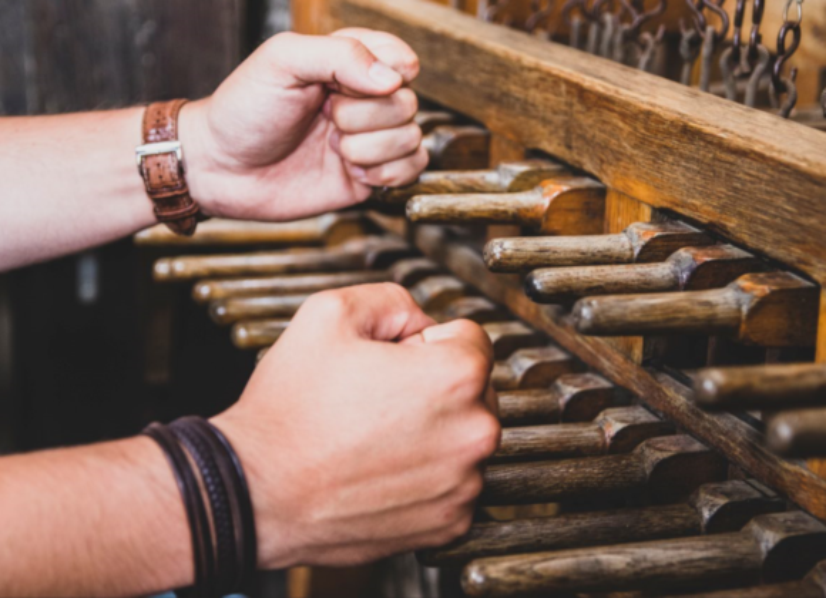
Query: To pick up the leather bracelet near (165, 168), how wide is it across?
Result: roughly 2.1 centimeters
